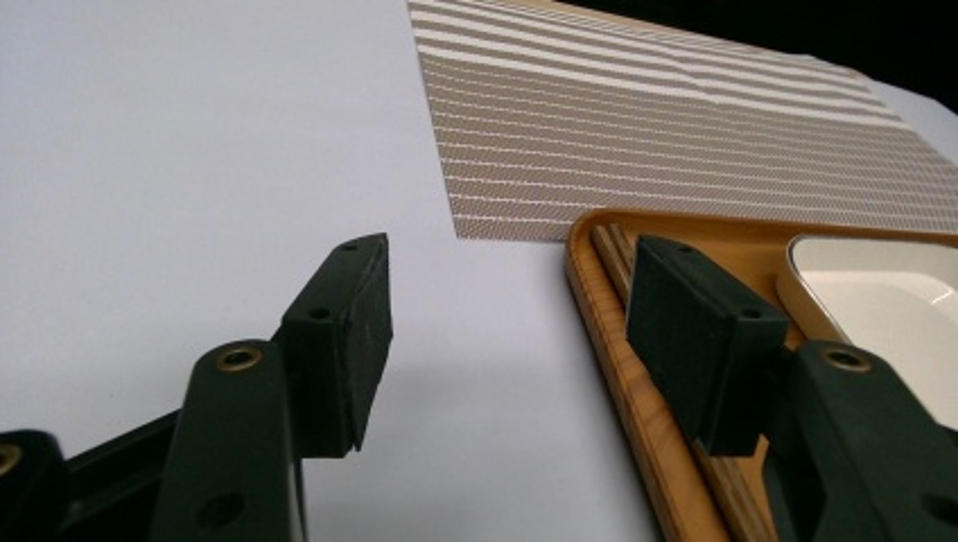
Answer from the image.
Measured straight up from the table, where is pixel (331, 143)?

0.000 m

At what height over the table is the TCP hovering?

0.057 m

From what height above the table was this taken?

0.137 m

